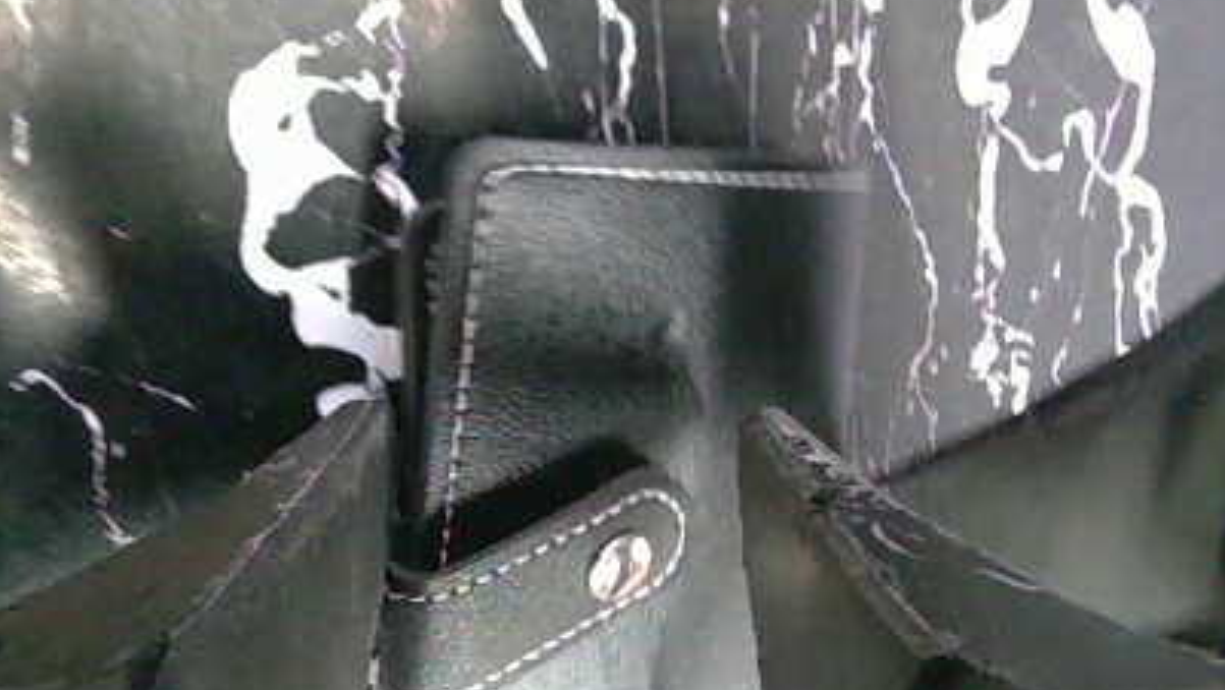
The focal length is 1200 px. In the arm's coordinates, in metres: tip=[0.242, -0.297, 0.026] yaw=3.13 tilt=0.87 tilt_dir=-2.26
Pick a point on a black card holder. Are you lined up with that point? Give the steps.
Black card holder: at (627, 300)
Spot straight below the gripper: (553, 430)
Gap right in the image: about 0.011 m
Gap up in the image: about 0.016 m
Image right, in the arm's axes = (cos(yaw), sin(yaw)) = (cos(3.13), sin(3.13)) = (-1.000, 0.012)
Image up, in the arm's axes = (-sin(yaw), cos(yaw)) = (-0.012, -1.000)
Move = gap right * image right + gap up * image up = 0.011 * (-1.000, 0.012) + 0.016 * (-0.012, -1.000) = (-0.011, -0.016) m
Target = tip + move = (0.242, -0.297) + (-0.011, -0.016) = (0.231, -0.313) m
Length of the move = sqrt((-0.011)^2 + (-0.016)^2) = 0.019 m
Lined up (within 0.02 m)? 0.019 < 0.02, so yes
